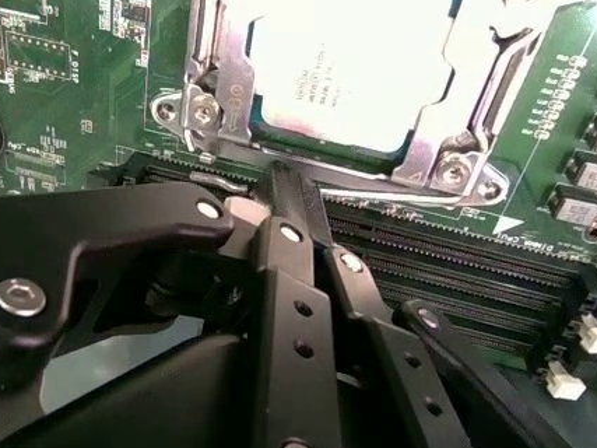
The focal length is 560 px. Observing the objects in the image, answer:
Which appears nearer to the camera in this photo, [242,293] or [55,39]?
[242,293]

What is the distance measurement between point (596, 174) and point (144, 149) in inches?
4.93

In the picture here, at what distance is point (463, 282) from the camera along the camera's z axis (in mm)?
177

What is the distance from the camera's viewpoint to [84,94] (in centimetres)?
16.1

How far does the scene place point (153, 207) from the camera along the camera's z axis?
0.10m

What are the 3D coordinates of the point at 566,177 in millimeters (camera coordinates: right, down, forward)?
(72, -13, 155)

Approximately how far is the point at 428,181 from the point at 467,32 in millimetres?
40

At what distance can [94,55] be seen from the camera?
0.15m

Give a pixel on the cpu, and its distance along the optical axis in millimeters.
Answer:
(360, 45), 136 millimeters

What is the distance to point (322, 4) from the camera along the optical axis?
0.13 m

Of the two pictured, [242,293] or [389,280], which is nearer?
[242,293]

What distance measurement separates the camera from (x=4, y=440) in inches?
2.35

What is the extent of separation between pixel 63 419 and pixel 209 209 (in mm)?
59

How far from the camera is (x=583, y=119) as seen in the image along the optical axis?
14.7cm

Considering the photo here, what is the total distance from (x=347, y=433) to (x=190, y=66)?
102mm

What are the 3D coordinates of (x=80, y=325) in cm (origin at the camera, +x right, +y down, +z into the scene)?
(-3.9, 1.8, 9.5)

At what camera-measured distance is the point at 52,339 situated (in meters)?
0.07

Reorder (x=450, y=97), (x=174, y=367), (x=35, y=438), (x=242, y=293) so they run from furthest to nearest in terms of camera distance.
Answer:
1. (x=450, y=97)
2. (x=242, y=293)
3. (x=174, y=367)
4. (x=35, y=438)
